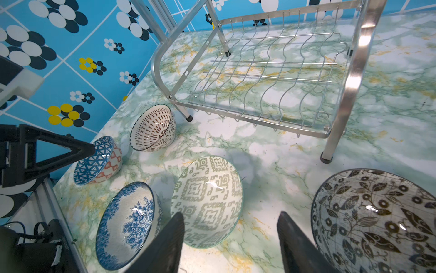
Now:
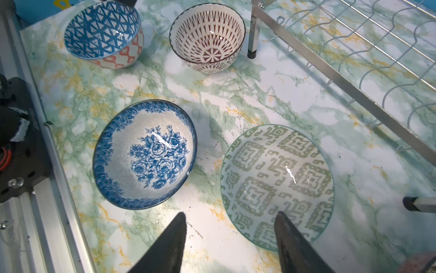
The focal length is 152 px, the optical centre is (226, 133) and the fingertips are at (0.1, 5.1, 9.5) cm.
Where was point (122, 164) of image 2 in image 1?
[119, 241]
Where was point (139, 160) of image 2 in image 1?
[131, 234]
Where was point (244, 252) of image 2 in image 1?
[219, 266]
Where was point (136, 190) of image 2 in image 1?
[129, 255]
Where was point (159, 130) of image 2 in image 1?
[140, 204]
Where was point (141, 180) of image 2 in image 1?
[133, 247]
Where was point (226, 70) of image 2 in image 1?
[177, 138]
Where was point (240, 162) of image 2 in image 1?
[193, 196]
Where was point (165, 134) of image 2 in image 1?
[144, 205]
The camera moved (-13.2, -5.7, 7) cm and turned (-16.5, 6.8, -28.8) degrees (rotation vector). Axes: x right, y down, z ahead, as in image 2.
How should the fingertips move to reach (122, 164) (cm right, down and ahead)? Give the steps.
Same point in image 1: (119, 241)
Lens distortion: small
Without the rotation = (119, 241) rotated by (16.5, -6.8, 28.8) degrees = (73, 129)
Disparity in x = 73 - 122 = -49 px
Pixels from centre = 73 - 226 = -153 px
Depth = (focal length × move right - pixels from centre × move ahead) / disparity = (152 × (-13.2) - (-153) × 7) / (-49) = (-2006.4 - (-1071)) / (-49) = -935.4 / (-49) = 19.1 cm
Right of the camera ≈ -13.0 cm
Down from the camera ≈ 3.6 cm
From the fingertips = (right, down, depth) - fingertips = (-13.0, 3.6, 19.1) - (0.1, 5.1, 9.5) = (-13.1, -1.5, 9.6) cm
Between the fingers? no
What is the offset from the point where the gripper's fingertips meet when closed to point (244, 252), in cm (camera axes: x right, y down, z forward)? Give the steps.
Same point in image 1: (219, 266)
Lens distortion: small
Without the rotation = (219, 266) rotated by (16.5, -6.8, 28.8) degrees = (159, 187)
Disparity in x = 159 - 244 = -85 px
Pixels from centre = 159 - 226 = -67 px
Depth = (focal length × move right - pixels from centre × move ahead) / disparity = (152 × (-13.2) - (-67) × 7) / (-85) = (-2006.4 - (-469)) / (-85) = -1537.4 / (-85) = 18.1 cm
Right of the camera ≈ 2.1 cm
Down from the camera ≈ 13.1 cm
From the fingertips = (right, down, depth) - fingertips = (2.1, 13.1, 18.1) - (0.1, 5.1, 9.5) = (2.0, 8.0, 8.6) cm
Between the fingers? no
